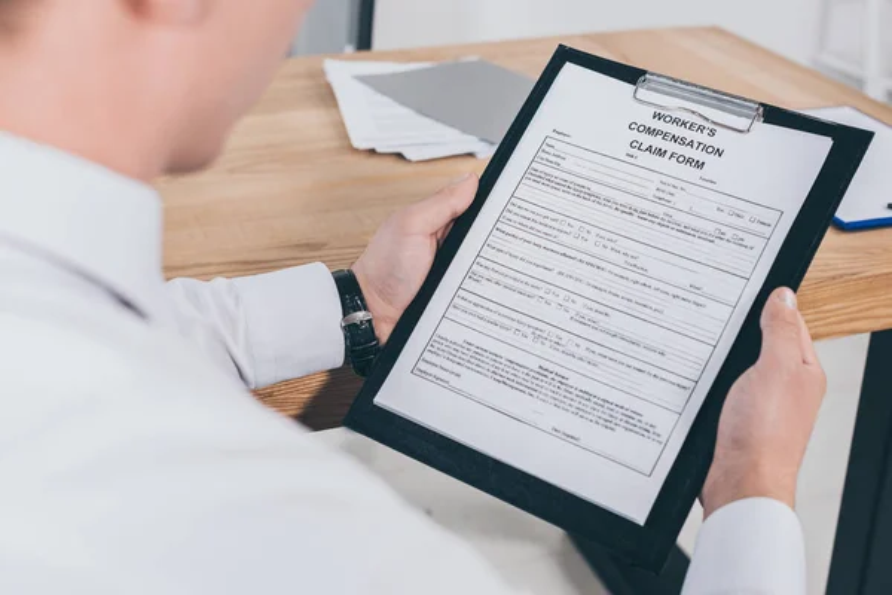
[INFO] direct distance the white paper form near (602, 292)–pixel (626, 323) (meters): 0.03
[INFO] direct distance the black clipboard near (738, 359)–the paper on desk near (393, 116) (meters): 0.61
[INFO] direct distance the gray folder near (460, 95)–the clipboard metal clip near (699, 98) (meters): 0.50
